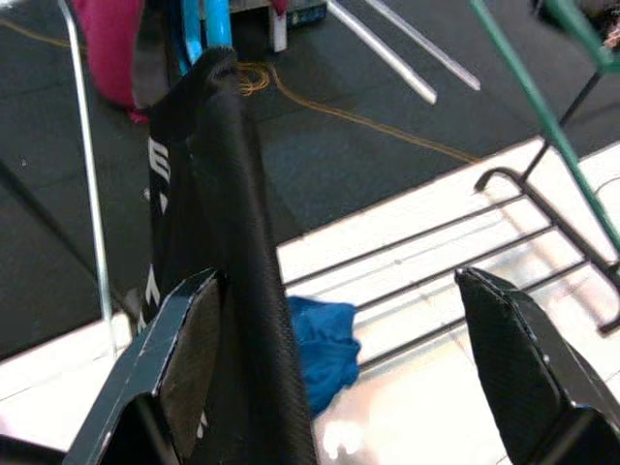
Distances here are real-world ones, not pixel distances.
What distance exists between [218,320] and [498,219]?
1101 mm

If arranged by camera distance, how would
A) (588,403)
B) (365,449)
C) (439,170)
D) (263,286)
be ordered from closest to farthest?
(588,403), (263,286), (365,449), (439,170)

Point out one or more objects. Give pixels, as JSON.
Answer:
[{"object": "black garment", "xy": [208, 195]}]

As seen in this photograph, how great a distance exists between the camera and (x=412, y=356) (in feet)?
2.83

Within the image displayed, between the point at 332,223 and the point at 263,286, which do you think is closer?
the point at 263,286

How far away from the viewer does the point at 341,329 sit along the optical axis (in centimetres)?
74.9

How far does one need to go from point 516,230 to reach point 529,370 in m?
1.10

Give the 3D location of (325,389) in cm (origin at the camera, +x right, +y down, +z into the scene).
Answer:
(2.0, 28.5, 69.0)

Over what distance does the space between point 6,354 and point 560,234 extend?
1.34m

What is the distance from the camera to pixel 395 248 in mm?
994

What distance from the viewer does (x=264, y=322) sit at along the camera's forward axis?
0.10 m

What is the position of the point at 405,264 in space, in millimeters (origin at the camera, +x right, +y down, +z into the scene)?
(227, 91, 974)

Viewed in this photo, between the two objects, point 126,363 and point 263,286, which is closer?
point 126,363

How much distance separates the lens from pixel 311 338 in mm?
733

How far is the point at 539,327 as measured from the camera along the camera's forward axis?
7.8cm

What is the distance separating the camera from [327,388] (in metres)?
0.69

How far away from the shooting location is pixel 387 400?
0.82 m

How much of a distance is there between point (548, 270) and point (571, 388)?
108.6 cm
